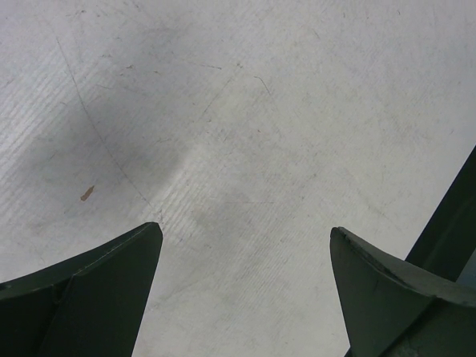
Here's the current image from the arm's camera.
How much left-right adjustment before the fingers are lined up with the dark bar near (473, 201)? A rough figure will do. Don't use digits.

right thirty-two centimetres

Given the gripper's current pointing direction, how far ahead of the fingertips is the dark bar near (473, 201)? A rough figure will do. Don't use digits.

twenty centimetres

